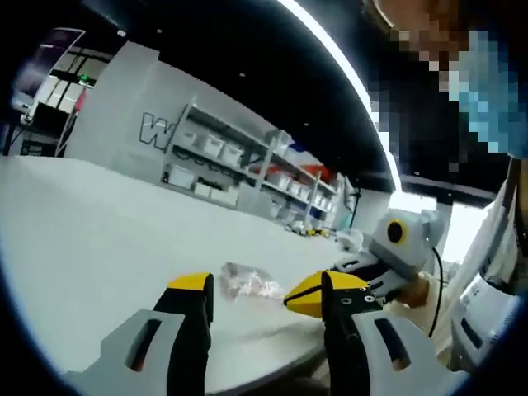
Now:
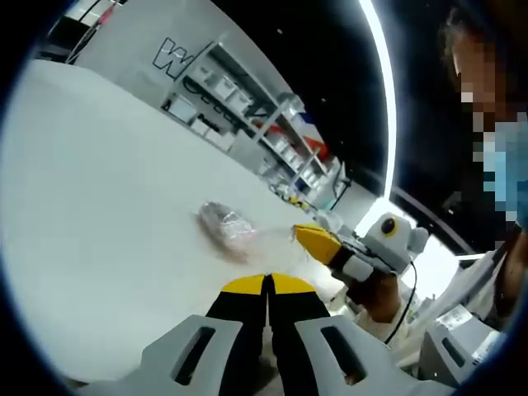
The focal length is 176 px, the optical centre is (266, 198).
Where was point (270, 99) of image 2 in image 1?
[258, 143]
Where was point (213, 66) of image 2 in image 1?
[195, 128]
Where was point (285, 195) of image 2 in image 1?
[301, 231]
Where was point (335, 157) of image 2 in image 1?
[338, 174]
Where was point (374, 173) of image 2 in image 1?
[379, 172]
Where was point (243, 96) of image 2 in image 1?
[233, 148]
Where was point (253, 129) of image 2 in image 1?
[253, 176]
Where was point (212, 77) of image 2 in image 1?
[198, 140]
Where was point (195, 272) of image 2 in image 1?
[228, 319]
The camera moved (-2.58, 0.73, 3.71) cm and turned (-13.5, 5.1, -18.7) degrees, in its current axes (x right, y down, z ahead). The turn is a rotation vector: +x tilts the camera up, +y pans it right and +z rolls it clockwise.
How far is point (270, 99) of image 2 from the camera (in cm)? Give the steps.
In image 1: (258, 143)
Lens distortion: too large to triangulate
Estimated depth ≈ 254.3 cm
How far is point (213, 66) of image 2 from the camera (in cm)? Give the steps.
In image 1: (195, 128)
Lens distortion: too large to triangulate
Estimated depth ≈ 204.7 cm
